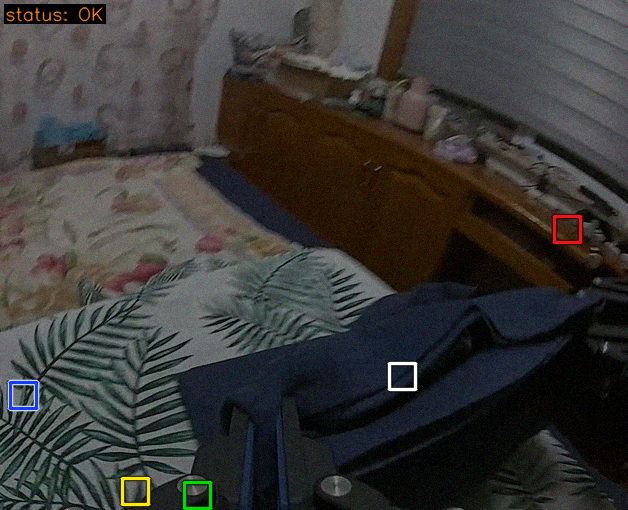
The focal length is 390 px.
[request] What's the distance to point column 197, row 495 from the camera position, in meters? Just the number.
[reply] 0.063
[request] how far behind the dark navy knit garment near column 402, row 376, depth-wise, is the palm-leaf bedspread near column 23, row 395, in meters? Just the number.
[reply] 0.055
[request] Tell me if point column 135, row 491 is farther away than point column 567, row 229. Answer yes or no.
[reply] no
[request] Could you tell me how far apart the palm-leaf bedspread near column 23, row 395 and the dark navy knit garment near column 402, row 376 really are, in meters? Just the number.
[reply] 0.220
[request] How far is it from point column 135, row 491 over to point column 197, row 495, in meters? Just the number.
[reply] 0.140
